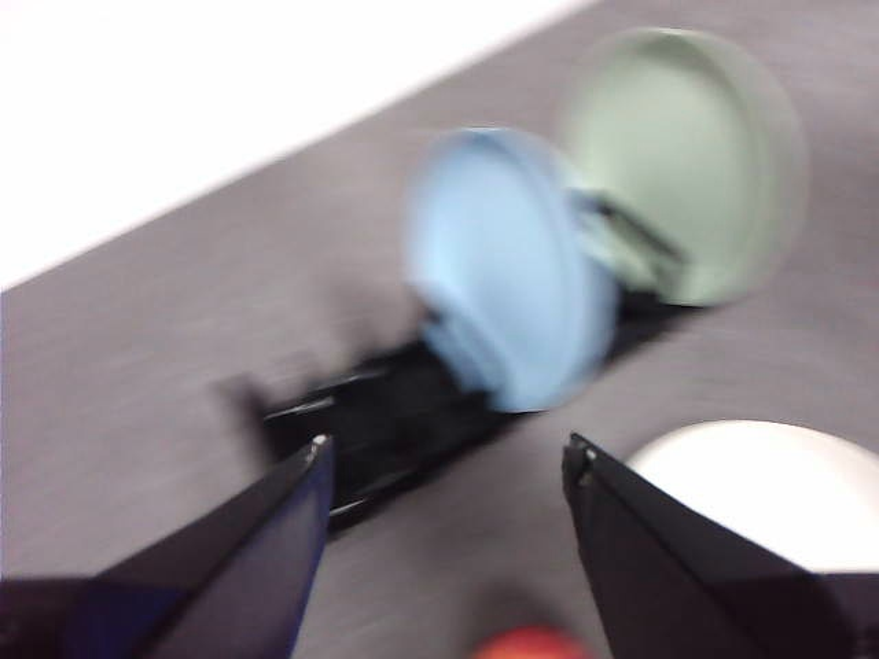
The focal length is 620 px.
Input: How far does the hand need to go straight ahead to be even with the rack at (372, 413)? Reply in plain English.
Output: I'd say 32.6 cm.
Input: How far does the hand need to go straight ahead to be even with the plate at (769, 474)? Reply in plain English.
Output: I'd say 24.5 cm.
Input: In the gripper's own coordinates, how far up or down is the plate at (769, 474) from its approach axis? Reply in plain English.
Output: Move 16.6 cm down.
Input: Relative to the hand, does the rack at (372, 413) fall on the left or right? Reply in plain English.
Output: The answer is left.
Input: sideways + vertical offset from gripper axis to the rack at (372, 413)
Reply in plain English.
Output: It's 6.1 cm left and 16.4 cm down in the gripper's frame.
